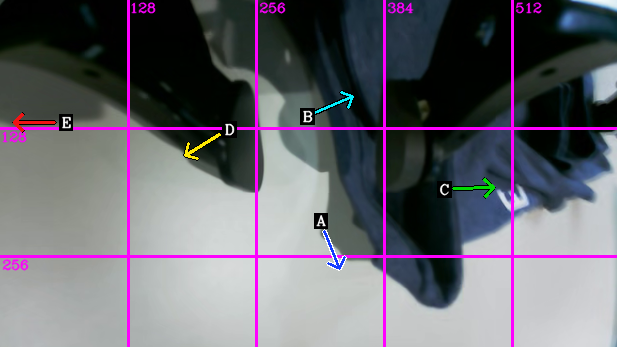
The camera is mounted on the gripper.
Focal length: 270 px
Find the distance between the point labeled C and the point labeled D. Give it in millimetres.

196

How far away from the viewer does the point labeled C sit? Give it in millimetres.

188

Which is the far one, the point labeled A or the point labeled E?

point labeled A

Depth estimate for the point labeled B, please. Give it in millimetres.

143

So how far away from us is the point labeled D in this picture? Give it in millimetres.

113

